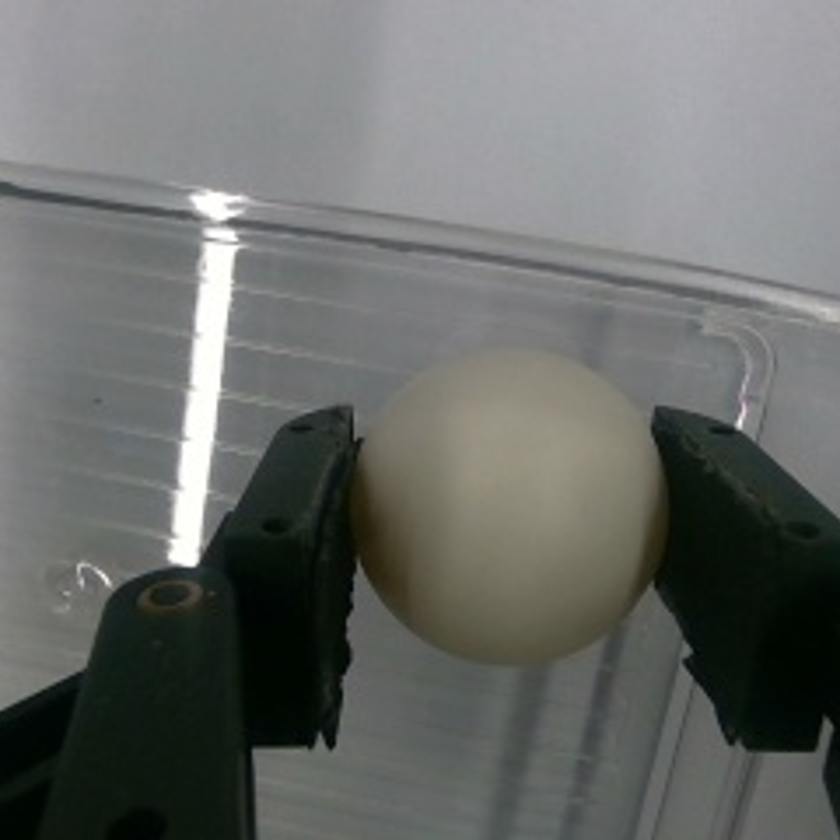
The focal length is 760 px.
To fit around the white ball, the fingers should spread 3 cm.
Seen from the camera, the white ball lies at a depth of 8 cm.
